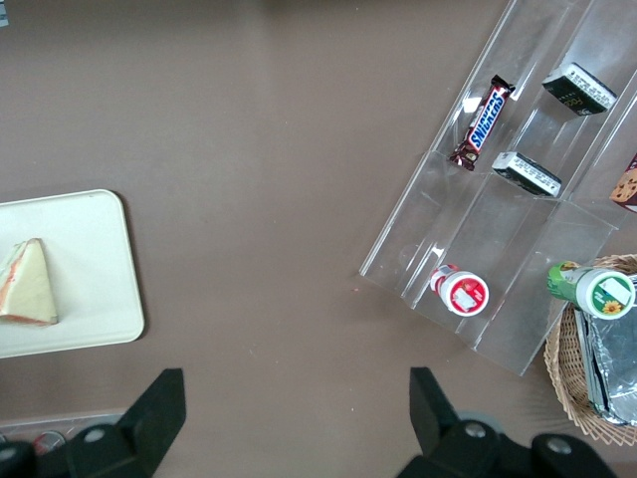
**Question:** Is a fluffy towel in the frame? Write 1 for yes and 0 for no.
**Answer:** 0

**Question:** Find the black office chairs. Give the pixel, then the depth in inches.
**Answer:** I can't find the black office chairs in this picture.

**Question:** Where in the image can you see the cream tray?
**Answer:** column 90, row 239

